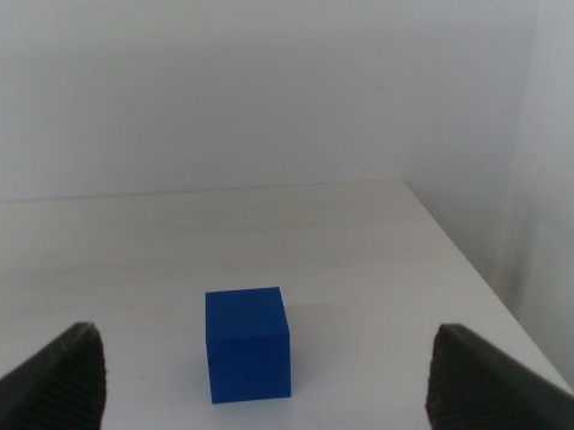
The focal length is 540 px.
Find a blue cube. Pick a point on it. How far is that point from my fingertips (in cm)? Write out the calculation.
Where the fingertips would meet: pixel (265, 363), depth: about 11.9 cm
Blue cube: pixel (246, 324), depth: about 32.4 cm
Ahead = object depth - fingertip depth = 32.4 - 11.9 = 20.5 cm
Right of the fingertips: about 0.1 cm
Down from the fingertips: about 3.2 cm
Total distance = sqrt(ahead^2 + right^2 + down^2) = sqrt(20.5^2 + 0.1^2 + 3.2^2) = 20.7 cm
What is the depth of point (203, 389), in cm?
34.5
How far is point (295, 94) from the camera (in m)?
0.61
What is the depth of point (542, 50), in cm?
57.8
